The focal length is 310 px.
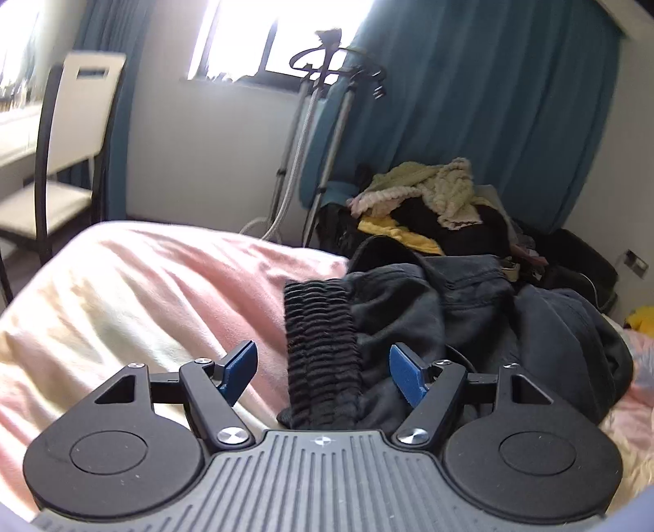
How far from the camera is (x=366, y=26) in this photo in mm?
1012

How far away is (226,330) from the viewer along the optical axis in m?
0.248

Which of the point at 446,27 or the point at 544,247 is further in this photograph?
the point at 544,247

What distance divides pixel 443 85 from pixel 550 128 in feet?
2.466

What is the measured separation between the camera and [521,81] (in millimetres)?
1129

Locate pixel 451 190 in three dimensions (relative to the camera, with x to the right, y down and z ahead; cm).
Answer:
(52.0, -34.1, 113.8)

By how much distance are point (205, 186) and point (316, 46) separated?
878 mm

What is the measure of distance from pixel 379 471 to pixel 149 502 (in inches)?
1.75

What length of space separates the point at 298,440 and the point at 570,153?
2.158 meters

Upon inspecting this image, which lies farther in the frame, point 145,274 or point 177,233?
point 177,233

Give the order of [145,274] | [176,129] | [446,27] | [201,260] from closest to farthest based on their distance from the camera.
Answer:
[145,274]
[201,260]
[446,27]
[176,129]

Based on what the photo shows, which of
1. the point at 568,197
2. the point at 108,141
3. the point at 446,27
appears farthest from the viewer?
the point at 568,197

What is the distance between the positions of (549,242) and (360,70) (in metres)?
1.540

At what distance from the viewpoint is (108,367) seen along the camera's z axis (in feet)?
0.568

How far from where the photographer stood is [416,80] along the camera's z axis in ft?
3.826

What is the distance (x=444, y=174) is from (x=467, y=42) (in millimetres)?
736

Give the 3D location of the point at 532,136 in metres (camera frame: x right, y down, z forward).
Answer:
(1.175, -0.770, 1.299)

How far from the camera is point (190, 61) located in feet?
3.709

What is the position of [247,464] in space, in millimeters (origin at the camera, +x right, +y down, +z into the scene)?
(-15, 38, 52)

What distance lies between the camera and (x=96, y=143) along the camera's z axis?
29.22 inches

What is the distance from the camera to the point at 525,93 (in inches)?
45.67

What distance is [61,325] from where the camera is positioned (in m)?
0.179

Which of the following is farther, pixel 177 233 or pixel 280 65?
pixel 280 65
